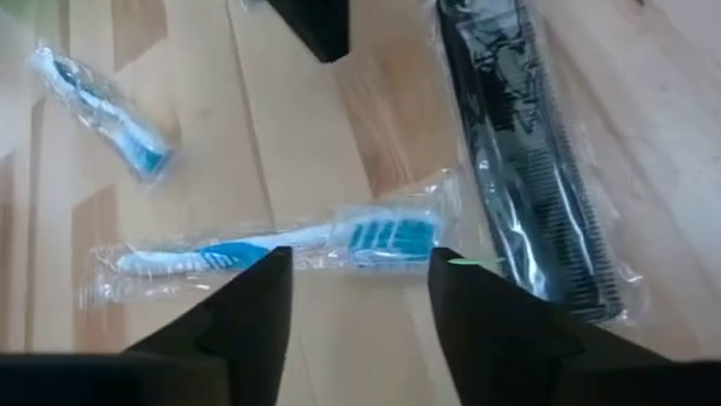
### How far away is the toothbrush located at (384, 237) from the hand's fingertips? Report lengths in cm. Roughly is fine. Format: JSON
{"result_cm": 4}

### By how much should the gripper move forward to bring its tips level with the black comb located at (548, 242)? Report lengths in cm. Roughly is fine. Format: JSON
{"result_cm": 2}

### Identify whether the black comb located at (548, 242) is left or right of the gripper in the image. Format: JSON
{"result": "right"}

